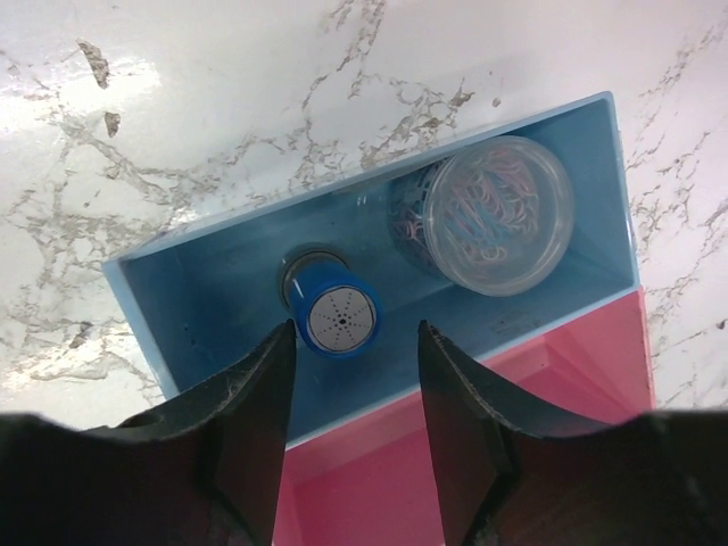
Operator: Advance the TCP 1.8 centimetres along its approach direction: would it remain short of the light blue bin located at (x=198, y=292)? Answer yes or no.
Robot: yes
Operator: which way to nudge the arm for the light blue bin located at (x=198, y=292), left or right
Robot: left
